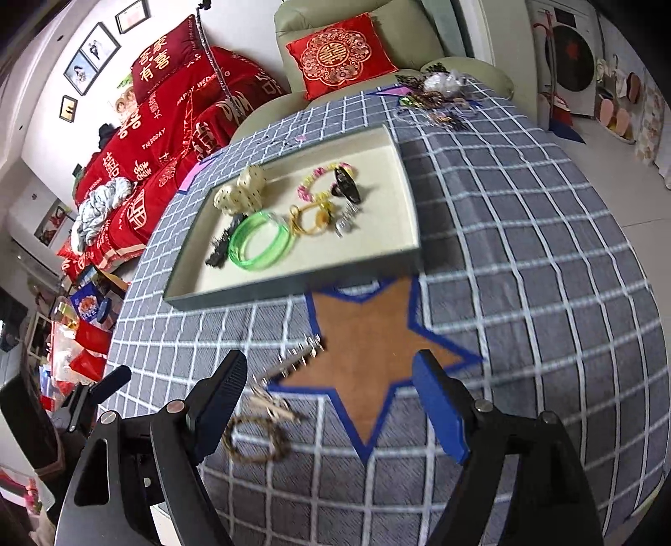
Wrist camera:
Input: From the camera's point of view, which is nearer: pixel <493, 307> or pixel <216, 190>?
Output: Pixel <493, 307> is closer to the camera.
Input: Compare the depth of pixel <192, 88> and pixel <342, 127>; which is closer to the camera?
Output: Pixel <342, 127> sits closer.
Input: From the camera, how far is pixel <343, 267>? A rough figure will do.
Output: It's 193 mm away.
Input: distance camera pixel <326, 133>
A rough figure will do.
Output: The depth is 383 mm.
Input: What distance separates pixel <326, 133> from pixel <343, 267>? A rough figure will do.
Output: Around 311 mm.
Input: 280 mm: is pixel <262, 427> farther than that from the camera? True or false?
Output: false
